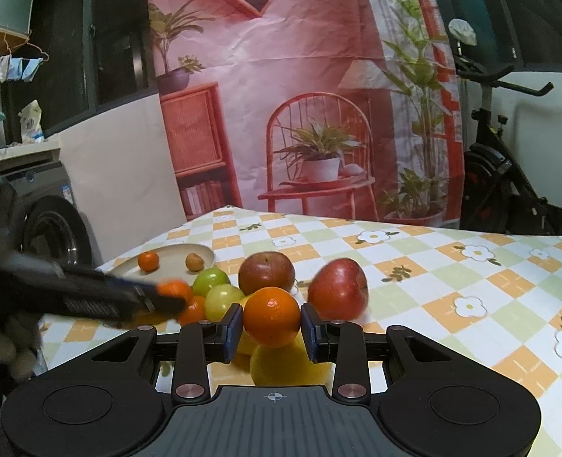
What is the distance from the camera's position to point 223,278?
312 mm

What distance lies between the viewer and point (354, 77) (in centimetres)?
90.4

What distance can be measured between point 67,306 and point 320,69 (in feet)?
3.349

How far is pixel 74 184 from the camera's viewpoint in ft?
3.638

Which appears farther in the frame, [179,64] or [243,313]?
[179,64]

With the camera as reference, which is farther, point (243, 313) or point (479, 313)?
point (479, 313)

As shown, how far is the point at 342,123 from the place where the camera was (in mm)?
957

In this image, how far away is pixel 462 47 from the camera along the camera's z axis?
1.126m

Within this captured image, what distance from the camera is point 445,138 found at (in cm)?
102.7

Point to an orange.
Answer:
(271,316)

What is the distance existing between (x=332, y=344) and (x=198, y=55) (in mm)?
1002

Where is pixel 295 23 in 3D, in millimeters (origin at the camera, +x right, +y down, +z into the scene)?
(62, -757, 805)

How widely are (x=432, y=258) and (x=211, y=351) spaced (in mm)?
351

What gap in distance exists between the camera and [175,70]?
79.7 cm

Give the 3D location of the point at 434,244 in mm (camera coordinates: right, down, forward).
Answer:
(244, 22, 389)

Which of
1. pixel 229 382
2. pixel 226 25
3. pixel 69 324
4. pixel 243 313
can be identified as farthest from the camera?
pixel 226 25

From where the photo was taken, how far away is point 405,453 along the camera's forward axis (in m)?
0.034

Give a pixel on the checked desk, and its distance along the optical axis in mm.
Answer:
(432, 267), 327 mm

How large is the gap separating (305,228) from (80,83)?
5.006 feet
